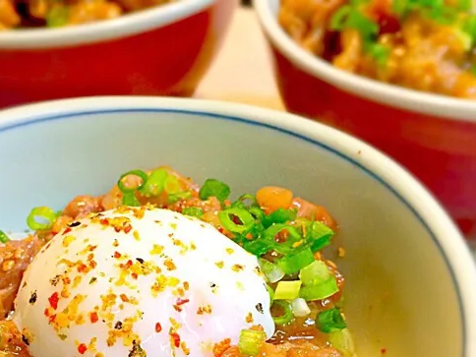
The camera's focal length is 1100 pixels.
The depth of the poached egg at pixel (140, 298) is 223mm.
